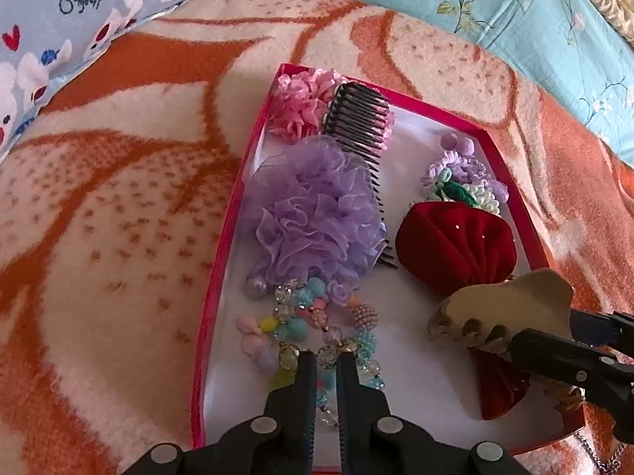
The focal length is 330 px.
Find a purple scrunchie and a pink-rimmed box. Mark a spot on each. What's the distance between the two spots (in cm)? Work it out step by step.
Purple scrunchie: at (312, 214), depth ≈ 14.5 cm
Pink-rimmed box: at (432, 386), depth ≈ 15.4 cm
Difference in the image plane ≈ 10.4 cm
Depth difference = 15.4 - 14.5 = 0.9 cm
Straight-line distance = √(difference in the image plane² + depth difference²) = √(10.4² + 0.9²) = 10.4 cm
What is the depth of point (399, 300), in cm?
17.5
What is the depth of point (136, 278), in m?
0.14
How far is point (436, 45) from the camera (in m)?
0.33
